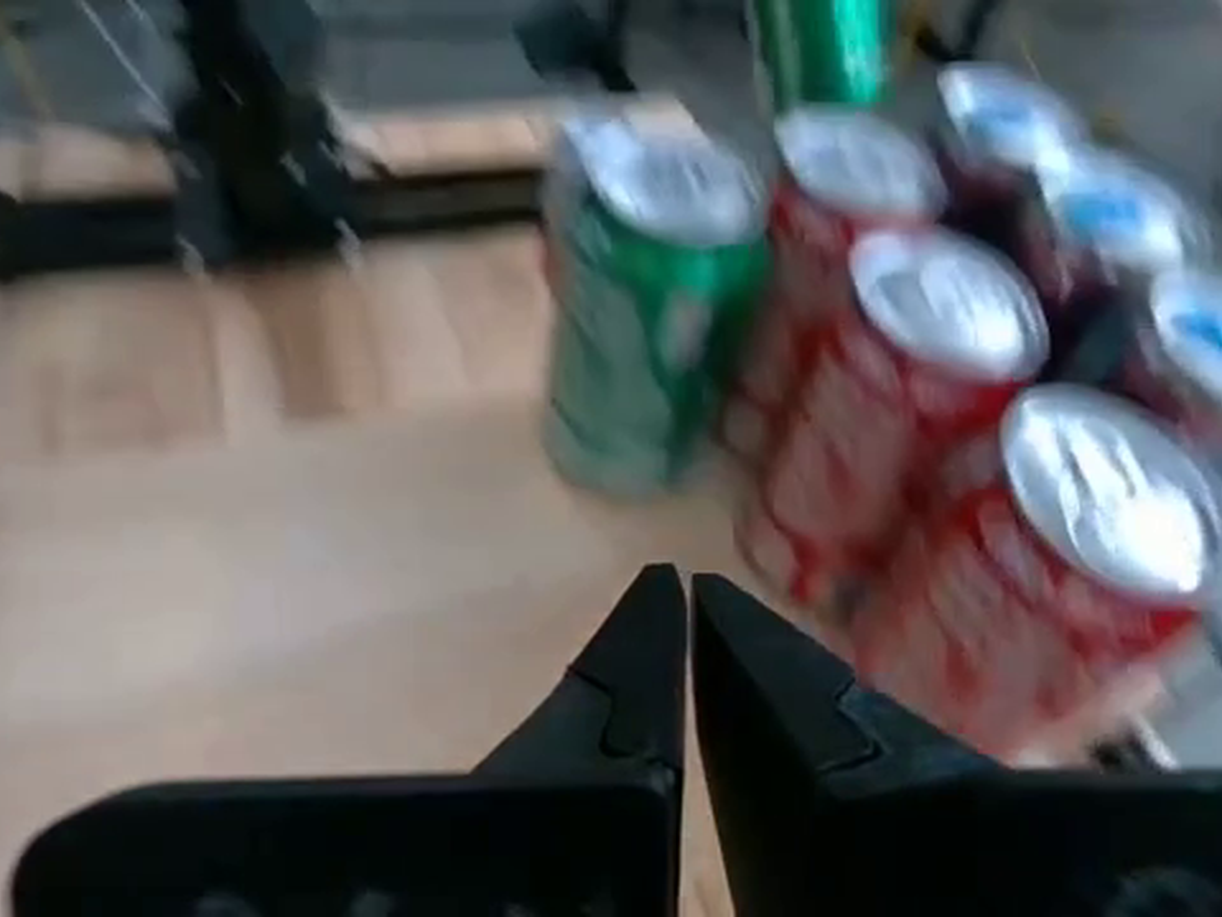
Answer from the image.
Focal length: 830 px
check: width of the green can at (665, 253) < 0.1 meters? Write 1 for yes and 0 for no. 1
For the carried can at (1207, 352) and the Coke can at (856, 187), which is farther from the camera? Coke can
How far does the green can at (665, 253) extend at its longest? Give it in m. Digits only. 0.125
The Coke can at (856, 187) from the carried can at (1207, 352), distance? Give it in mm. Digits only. 108
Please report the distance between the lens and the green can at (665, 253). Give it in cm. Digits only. 23.5
